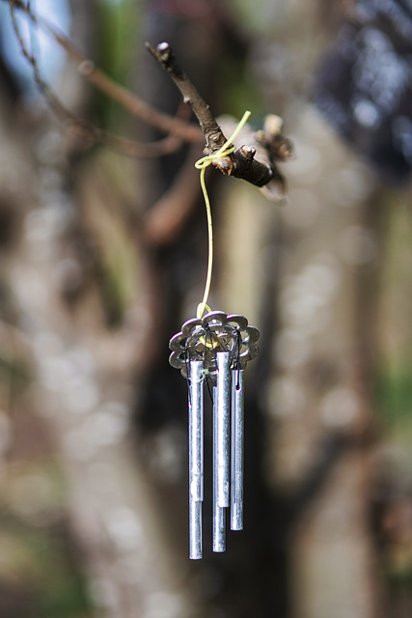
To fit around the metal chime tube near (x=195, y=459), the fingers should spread 6 mm.
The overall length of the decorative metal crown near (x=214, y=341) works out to 39 mm.
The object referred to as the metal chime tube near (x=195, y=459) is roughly 86 mm long.
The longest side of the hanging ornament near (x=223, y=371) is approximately 191 mm.
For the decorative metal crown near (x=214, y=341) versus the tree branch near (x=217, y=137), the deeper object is the decorative metal crown.
